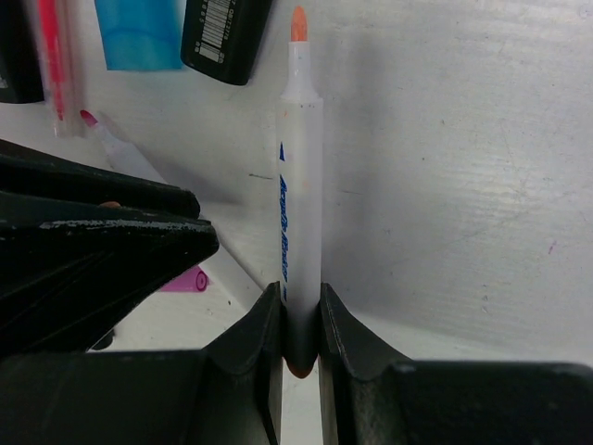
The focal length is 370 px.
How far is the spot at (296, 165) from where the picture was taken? Around 0.094 m.
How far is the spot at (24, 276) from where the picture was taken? Around 0.084 m.
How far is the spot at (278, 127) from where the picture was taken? Around 0.094 m.
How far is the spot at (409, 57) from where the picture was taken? Around 0.109 m.
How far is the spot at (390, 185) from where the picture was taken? Around 0.127 m.
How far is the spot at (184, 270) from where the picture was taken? Around 0.121 m.
